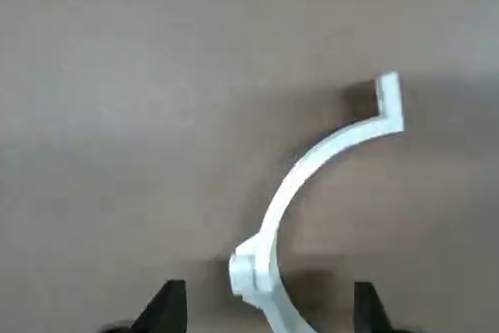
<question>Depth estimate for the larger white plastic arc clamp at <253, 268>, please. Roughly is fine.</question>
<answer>16 cm</answer>
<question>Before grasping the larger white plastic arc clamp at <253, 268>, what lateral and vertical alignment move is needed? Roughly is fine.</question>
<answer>left by 1 cm and up by 1 cm</answer>
